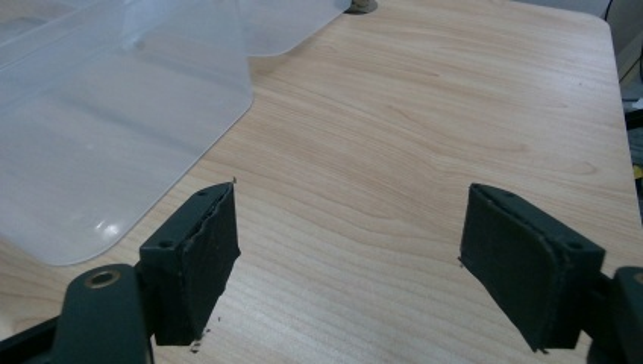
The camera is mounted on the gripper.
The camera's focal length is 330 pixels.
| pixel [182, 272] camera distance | 0.07 meters. |
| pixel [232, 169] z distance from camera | 0.21 meters. |
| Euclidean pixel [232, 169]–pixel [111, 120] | 0.07 meters. |
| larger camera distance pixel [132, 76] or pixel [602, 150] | Pixel [602, 150]. |
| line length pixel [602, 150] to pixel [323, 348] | 0.22 meters. |
